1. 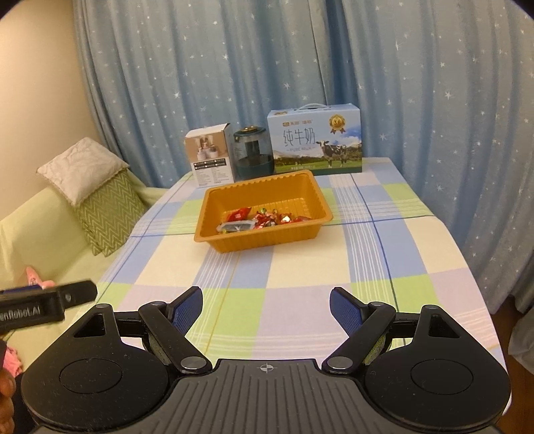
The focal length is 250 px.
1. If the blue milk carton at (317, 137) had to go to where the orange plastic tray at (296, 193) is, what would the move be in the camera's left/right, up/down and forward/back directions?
3.0 in to the left, 7.0 in down, 2.2 in back
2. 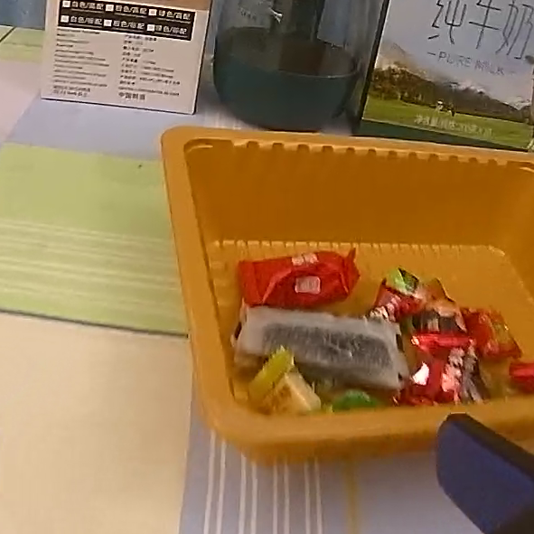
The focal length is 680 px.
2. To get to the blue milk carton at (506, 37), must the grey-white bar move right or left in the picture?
Right
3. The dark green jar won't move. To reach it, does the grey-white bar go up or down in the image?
Up
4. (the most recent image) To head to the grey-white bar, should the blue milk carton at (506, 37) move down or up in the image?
Down
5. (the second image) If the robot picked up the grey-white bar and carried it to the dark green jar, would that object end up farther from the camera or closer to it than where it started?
Farther
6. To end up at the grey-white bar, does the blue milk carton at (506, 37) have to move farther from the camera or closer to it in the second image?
Closer
